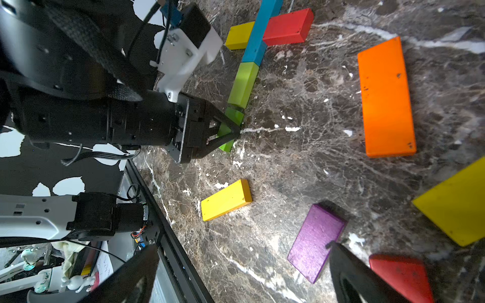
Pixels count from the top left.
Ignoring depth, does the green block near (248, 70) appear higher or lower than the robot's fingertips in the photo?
Higher

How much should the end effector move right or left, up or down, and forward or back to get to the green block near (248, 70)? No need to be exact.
Right 10 mm / up 81 mm / forward 213 mm

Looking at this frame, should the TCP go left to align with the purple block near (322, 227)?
No

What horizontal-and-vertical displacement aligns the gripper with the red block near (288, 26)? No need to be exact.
Right 58 mm / up 127 mm

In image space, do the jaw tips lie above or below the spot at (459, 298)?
Above

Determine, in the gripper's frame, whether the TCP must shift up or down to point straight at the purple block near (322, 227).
Down

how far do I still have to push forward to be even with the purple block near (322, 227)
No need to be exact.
~45 mm

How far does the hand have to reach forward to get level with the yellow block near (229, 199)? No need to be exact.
~119 mm

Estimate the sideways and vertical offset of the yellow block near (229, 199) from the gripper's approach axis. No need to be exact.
Left 15 mm / down 65 mm

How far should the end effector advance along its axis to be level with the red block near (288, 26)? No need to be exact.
~193 mm

